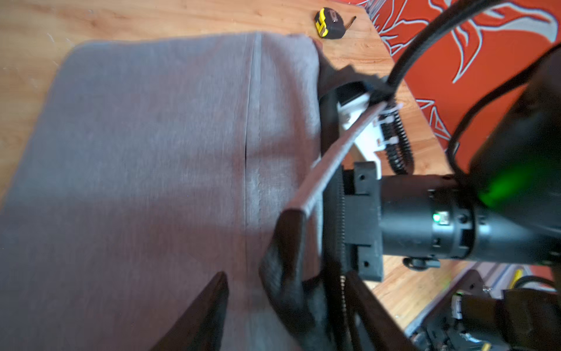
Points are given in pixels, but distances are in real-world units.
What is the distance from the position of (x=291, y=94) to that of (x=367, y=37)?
60.4 cm

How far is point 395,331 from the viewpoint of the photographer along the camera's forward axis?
61mm

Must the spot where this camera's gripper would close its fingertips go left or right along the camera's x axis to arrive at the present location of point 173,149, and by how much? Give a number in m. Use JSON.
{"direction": "left", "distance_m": 0.080}

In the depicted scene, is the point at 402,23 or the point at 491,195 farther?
the point at 402,23

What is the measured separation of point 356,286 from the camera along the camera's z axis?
8.0 cm

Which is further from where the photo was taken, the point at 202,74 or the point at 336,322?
the point at 202,74

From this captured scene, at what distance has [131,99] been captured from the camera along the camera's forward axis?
0.530 ft

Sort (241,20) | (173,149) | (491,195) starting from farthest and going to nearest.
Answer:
(241,20)
(173,149)
(491,195)

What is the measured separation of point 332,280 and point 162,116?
159mm

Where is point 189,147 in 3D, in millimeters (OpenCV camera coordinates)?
(-69, -16, 145)

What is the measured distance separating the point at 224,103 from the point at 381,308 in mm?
151

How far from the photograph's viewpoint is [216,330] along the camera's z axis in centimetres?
8.1

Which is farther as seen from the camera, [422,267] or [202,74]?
[202,74]

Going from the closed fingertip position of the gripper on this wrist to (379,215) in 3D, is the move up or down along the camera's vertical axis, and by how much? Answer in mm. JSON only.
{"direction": "up", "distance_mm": 24}

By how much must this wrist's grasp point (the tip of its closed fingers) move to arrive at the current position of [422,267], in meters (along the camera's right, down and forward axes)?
(0.102, 0.017, 0.050)

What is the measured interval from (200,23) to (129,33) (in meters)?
0.12

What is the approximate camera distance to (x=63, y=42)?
266 millimetres

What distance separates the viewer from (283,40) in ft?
0.54

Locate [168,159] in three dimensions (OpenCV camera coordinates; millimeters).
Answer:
(-83, -7, 142)

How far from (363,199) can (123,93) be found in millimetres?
204

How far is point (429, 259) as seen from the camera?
0.14 metres

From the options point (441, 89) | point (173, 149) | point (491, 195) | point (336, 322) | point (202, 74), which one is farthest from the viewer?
point (441, 89)

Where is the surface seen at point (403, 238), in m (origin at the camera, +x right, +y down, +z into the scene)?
(0.080, 0.042, 0.129)

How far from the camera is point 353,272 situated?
0.09 meters

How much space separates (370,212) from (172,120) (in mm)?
155

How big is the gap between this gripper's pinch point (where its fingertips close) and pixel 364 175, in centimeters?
7.6

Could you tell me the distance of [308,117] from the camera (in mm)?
138
